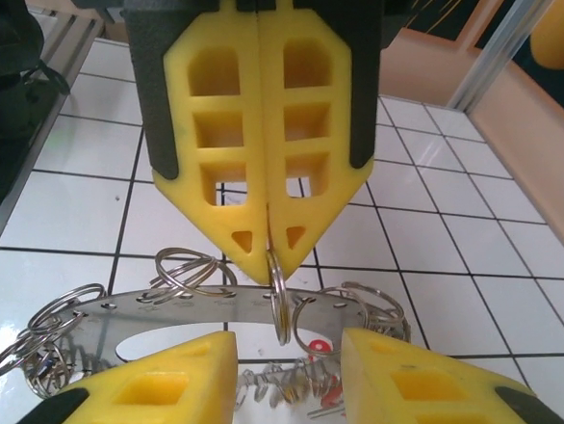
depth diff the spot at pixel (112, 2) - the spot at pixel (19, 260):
-22.4 centimeters.
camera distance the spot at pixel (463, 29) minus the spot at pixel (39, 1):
11.6 centimeters.
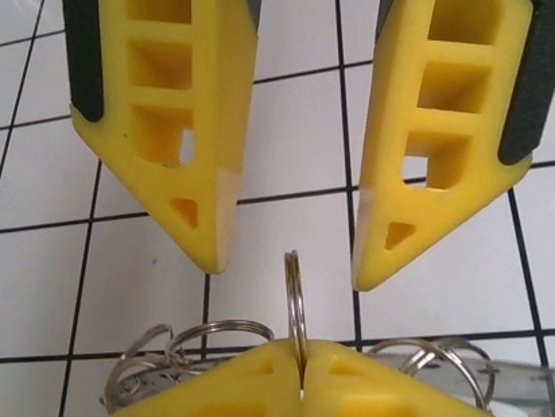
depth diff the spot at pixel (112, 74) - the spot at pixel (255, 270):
-26.8 centimeters.
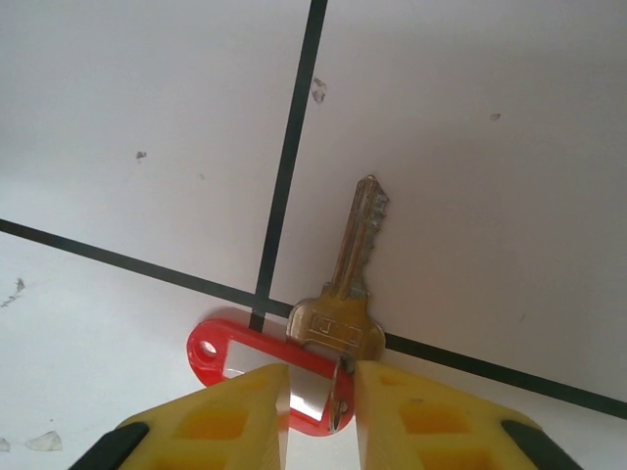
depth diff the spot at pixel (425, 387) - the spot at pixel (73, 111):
-3.4 centimeters.
